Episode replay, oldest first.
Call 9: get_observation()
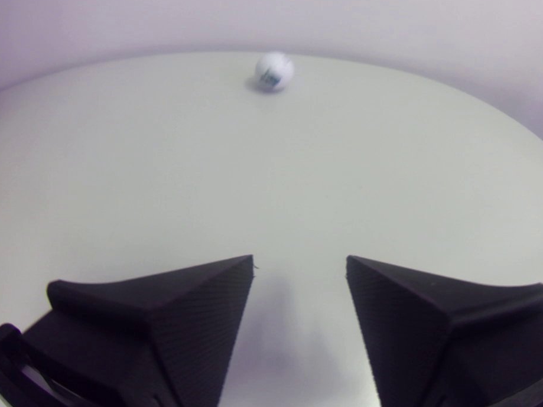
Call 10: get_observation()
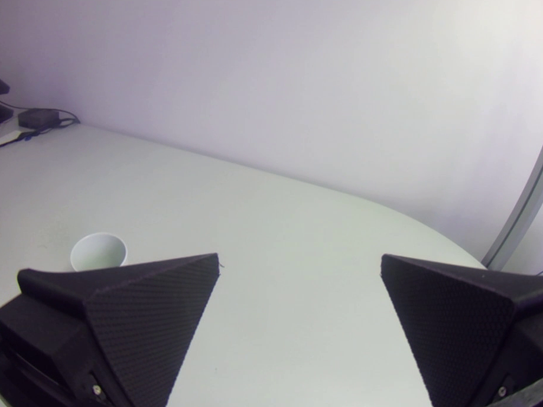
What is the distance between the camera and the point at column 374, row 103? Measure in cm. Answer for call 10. 65.3 cm
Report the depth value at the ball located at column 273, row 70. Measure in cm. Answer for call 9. 27.3 cm
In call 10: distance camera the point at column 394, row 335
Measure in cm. 36.7 cm
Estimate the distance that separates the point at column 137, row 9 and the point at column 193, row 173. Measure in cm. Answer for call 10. 61.2 cm
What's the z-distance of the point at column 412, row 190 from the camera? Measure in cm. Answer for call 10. 74.3 cm
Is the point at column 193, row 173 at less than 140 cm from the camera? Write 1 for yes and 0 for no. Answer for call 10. 1
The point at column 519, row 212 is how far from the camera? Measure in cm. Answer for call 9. 18.7 cm
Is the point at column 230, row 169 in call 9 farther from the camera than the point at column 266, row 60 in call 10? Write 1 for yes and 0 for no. 0
